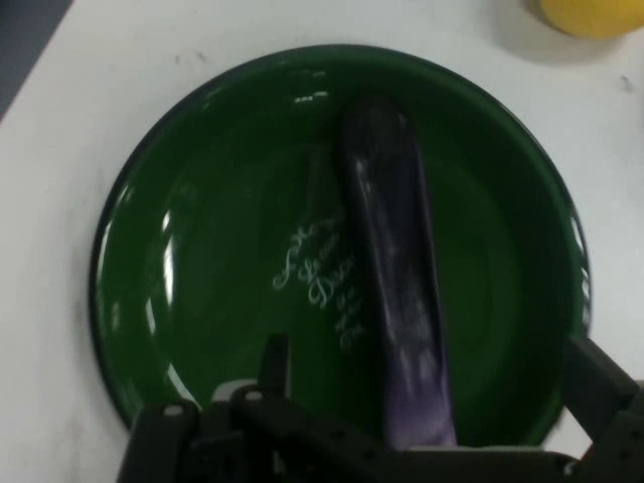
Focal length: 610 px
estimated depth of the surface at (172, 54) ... 32.9 cm
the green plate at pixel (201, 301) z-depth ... 29.8 cm
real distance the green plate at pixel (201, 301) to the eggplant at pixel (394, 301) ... 9.4 cm
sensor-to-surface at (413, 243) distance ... 28.2 cm
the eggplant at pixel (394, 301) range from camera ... 27.5 cm
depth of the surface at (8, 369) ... 28.9 cm
